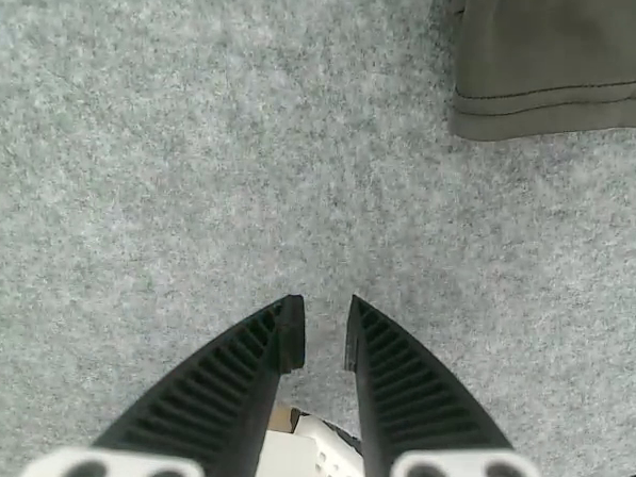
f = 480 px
Q: The surface at 81,110 to the surface at 586,47, how far (cm)?
A: Roughly 20.5 centimeters.
Q: How far off is the surface at 545,87 from whoever took this picture (cm)?
A: Depth: 18.2 centimeters.
Q: Which is the more faraway one, the surface at 81,110 or the surface at 173,453?
A: the surface at 81,110
